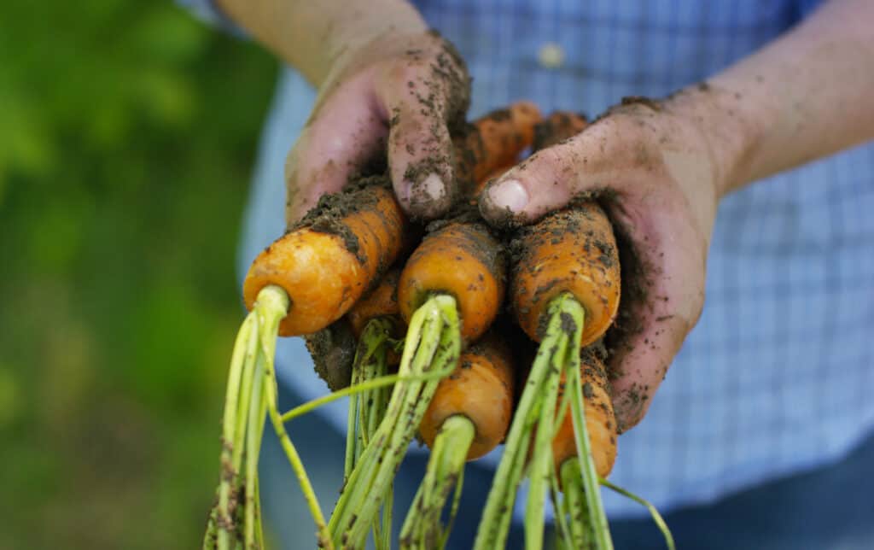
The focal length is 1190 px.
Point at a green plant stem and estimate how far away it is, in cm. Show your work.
Location: (270, 319)
Endpoints: (260, 293), (321, 545)
Size in pixels = √((321 - 260)² + (545 - 293)²) = 259 px
Actual size ≈ 9.1 cm
Depth = focal length · actual size / size in pixels = 1190 · 9.1 / 259 = 41.8 cm
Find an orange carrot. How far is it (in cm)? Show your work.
Location: (566, 254)
Endpoints: (560, 111), (583, 345)
Size in pixels = √((583 - 560)² + (345 - 111)²) = 235 px
Actual size ≈ 8.9 cm
Depth = focal length · actual size / size in pixels = 1190 · 8.9 / 235 = 45.1 cm
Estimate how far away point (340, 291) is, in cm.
44.4
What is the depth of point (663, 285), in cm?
46.5
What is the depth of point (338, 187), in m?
0.488
